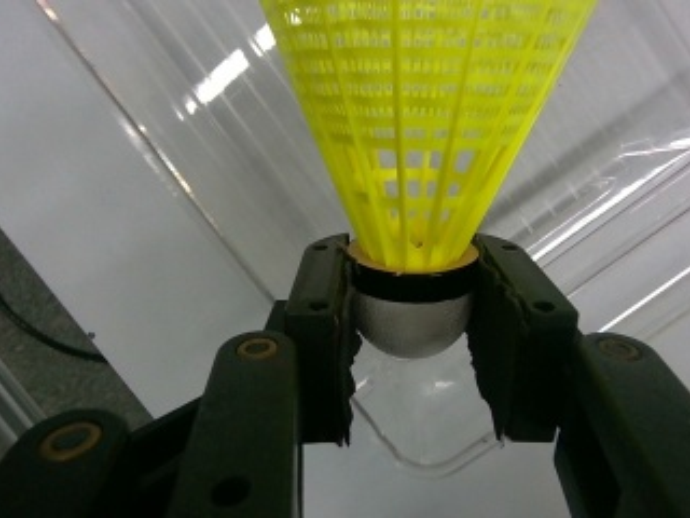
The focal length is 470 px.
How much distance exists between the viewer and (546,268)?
0.569ft

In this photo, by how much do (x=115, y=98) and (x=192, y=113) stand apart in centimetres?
2.8

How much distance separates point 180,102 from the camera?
168 millimetres

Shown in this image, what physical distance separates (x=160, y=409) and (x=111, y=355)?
2.8 cm

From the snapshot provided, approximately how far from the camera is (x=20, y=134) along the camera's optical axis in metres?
0.172

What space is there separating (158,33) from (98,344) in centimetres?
11.6

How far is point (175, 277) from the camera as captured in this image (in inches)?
7.03

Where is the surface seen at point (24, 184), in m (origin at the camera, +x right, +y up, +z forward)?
(-0.116, 0.027, 0.174)

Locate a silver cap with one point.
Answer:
(410,320)

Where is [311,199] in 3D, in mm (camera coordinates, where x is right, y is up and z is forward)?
(-12, 22, 172)

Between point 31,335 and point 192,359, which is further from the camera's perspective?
point 31,335

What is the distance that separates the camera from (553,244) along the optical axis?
0.172m

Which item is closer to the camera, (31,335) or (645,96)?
(645,96)

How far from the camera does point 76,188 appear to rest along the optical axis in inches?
6.86

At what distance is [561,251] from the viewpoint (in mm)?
172

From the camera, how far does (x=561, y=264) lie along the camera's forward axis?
0.567 feet

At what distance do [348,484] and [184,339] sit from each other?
0.288 ft

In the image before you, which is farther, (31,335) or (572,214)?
(31,335)
